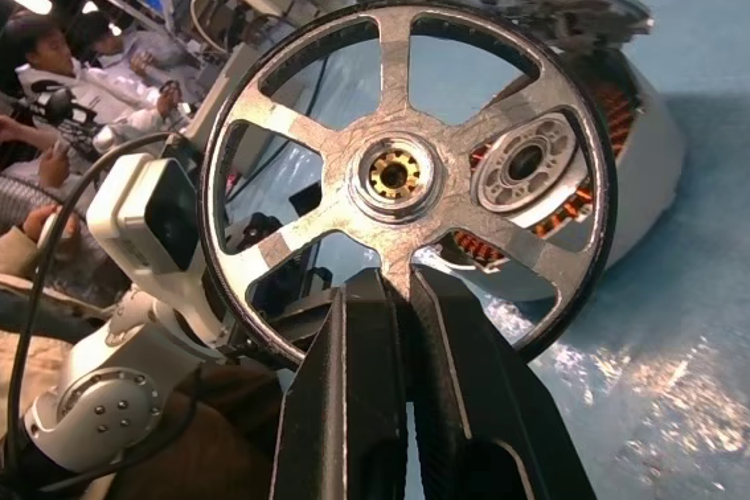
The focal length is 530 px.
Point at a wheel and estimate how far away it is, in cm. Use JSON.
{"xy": [400, 189], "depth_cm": 10.3}
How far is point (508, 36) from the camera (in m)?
0.099
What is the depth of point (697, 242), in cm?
16.7
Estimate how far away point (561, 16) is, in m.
0.148
